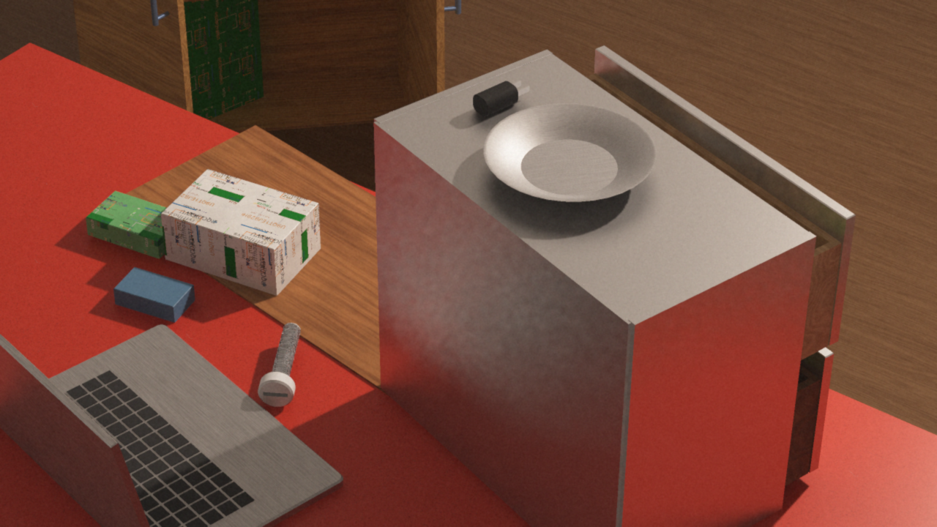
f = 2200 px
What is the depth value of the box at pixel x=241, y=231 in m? 2.47 m
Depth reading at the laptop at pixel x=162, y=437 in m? 2.28 m
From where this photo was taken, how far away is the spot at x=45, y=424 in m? 2.14 m
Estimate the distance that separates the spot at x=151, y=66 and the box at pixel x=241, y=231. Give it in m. 1.64 m
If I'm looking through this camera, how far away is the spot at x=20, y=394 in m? 2.15 m
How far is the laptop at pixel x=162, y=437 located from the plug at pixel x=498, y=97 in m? 0.50 m
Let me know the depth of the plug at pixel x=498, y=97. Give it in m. 2.15 m
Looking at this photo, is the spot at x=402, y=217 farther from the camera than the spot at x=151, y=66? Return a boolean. false
